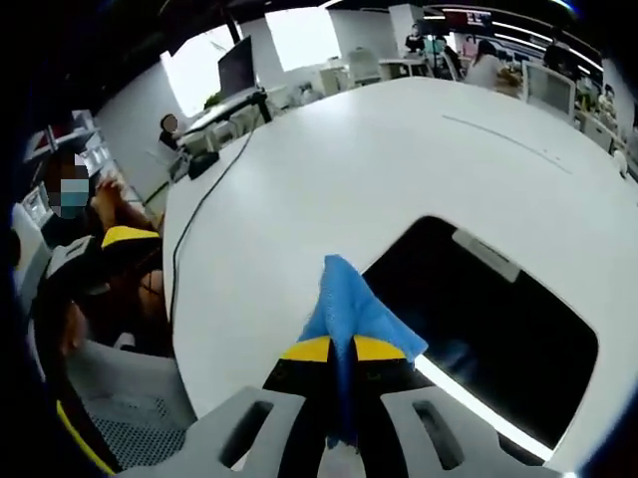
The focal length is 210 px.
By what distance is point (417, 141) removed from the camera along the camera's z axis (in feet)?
0.90

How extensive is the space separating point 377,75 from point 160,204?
159.37 inches

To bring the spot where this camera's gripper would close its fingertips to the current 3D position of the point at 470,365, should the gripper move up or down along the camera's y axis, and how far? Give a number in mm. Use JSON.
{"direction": "down", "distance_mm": 20}

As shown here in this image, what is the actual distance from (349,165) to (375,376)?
251mm

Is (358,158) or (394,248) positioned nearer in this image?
(394,248)

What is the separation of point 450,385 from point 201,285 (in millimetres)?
241

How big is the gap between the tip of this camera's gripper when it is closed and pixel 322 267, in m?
0.06

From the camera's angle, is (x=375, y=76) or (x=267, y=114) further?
(x=375, y=76)

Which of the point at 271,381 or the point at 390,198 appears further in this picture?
the point at 390,198

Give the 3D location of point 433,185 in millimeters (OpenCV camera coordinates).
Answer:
(110, -64, 206)

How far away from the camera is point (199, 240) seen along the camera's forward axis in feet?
0.81

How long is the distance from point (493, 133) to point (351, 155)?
283 mm

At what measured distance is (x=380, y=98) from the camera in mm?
493

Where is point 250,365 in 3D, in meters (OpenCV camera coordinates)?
(-0.062, 0.093, 0.131)

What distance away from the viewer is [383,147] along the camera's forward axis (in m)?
0.28

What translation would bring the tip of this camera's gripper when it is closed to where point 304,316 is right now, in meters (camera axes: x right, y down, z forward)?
(-0.032, -0.001, 0.022)

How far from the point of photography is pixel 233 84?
60.0 cm

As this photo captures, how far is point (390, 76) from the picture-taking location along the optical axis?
2.65m

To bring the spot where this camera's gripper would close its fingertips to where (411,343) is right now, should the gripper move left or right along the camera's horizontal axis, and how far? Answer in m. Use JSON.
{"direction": "right", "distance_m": 0.036}

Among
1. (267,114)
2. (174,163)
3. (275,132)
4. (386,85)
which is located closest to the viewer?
(275,132)

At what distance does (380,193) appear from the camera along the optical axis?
0.22 m

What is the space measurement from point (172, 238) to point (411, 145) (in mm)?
405

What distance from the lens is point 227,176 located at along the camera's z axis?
0.36 meters

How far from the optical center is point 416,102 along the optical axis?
1.384 ft

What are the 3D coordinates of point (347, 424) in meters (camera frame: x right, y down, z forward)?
(0.007, 0.085, 0.071)

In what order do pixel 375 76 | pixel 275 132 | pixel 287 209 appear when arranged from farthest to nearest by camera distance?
pixel 375 76 > pixel 275 132 > pixel 287 209

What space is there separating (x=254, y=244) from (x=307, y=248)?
0.209 feet
